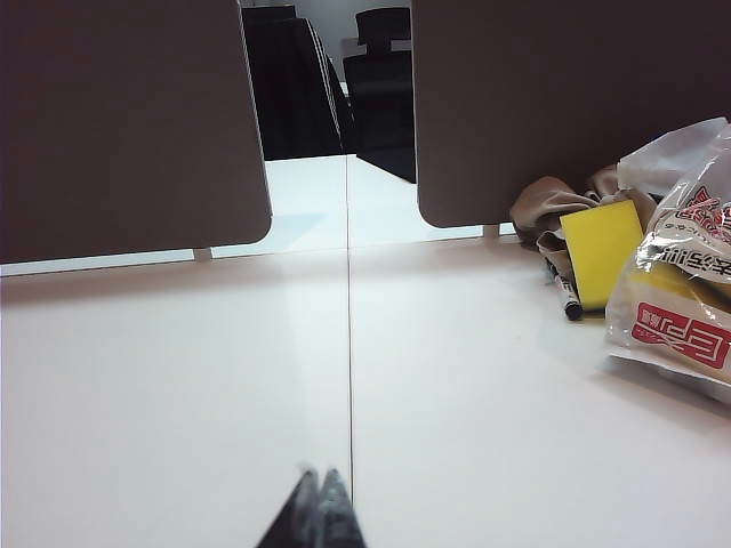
The spot at [715, 240] sits 14.5 inches from the camera.
The spot at [643, 50] sits 23.4 inches from the camera.
The spot at [308, 175] sits 46.7 inches from the camera.
The spot at [399, 97] sits 109.9 inches from the camera.
